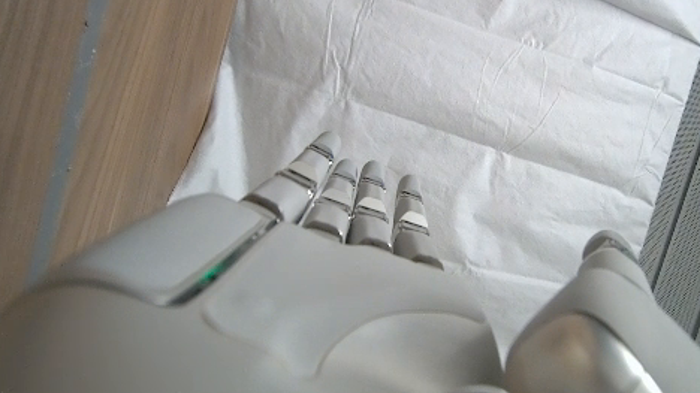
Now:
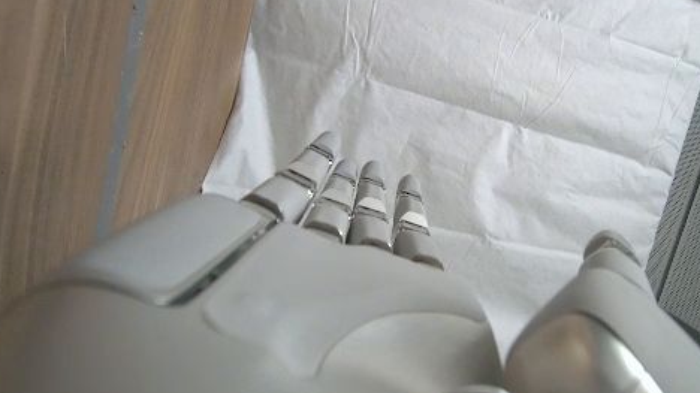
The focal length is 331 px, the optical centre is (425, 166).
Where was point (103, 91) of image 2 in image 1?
[45, 113]
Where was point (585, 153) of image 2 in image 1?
[567, 181]
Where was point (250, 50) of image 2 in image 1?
[226, 65]
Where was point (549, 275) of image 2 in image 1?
[530, 305]
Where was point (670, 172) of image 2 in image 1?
[651, 203]
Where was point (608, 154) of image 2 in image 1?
[590, 183]
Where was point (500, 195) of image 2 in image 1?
[481, 221]
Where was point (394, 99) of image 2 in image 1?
[374, 121]
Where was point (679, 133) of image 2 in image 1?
[660, 164]
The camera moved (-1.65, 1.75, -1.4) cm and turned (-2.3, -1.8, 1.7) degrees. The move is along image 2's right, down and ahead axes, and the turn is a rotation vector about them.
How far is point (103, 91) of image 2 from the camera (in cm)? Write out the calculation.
Same point in image 1: (45, 113)
Lens distortion: small
With the camera's turn undone = (45, 113) rotated by (2.3, 1.8, -1.7) degrees = (64, 112)
Parallax in x = 64 - 103 = -39 px
Pixels from centre = 64 - 425 = -361 px
Depth = (focal length * move right - pixels from centre * move ahead) / parallax = (331 * (-1.65) - (-361) * (-1.4)) / (-39) = (-546.15 - 505.4) / (-39) = -1051.55 / (-39) = 27.0 cm
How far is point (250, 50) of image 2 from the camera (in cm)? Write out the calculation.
Same point in image 1: (226, 65)
Lens distortion: small, but non-square pixels can throw off triangulation
Estimated depth: about 53.7 cm
